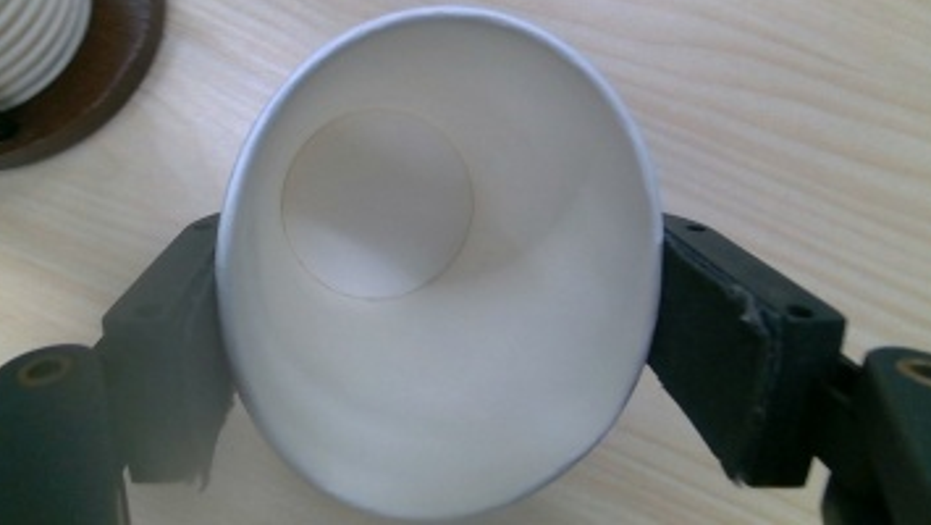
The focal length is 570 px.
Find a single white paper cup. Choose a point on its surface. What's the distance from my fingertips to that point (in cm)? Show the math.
Where the fingertips would meet: pixel (434, 253), depth ≈ 11.2 cm
Single white paper cup: pixel (439, 250), depth ≈ 14.9 cm
Forward = object depth - fingertip depth = 14.9 - 11.2 = 3.7 cm
Right of the fingertips ≈ 0.4 cm
Down from the fingertips ≈ 0.2 cm
Straight-line distance = √(forward² + right² + down²) = √(3.7² + 0.4² + 0.2²) = 3.7 cm
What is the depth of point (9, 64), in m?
0.15
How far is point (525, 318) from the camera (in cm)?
11.3
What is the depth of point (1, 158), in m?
0.16
